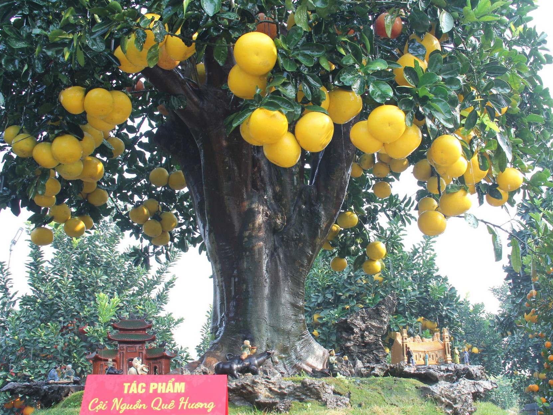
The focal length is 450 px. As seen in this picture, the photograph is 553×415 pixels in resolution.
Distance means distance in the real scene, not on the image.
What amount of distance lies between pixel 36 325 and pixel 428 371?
8230mm

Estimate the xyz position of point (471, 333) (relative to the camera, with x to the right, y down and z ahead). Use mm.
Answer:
(5112, 3302, 11604)

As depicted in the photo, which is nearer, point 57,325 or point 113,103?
point 113,103

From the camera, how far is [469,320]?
462 inches

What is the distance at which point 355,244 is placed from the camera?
4.97 m

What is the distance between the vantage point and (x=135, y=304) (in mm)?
10523

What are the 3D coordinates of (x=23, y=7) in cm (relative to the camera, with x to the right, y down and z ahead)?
(-153, -121, 273)

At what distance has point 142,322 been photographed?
13.0ft

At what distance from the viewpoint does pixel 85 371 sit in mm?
8686

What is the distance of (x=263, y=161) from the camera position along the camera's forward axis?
13.0 ft

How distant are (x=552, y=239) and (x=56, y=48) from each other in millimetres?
3217

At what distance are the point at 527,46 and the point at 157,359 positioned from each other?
3.91m

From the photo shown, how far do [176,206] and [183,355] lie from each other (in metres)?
6.18

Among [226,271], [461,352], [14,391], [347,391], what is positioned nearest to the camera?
[347,391]

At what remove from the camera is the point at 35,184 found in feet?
10.7

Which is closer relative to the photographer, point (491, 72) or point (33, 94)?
point (491, 72)

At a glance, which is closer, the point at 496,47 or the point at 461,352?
the point at 496,47

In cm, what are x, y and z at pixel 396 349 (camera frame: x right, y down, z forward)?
(120, 141, 443)

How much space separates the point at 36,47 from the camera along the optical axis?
105 inches

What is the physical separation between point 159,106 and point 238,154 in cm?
106

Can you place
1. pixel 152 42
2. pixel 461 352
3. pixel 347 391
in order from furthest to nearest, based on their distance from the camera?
pixel 461 352
pixel 347 391
pixel 152 42

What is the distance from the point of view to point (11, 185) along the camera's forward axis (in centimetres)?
390

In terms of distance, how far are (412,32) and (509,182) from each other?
3.71ft
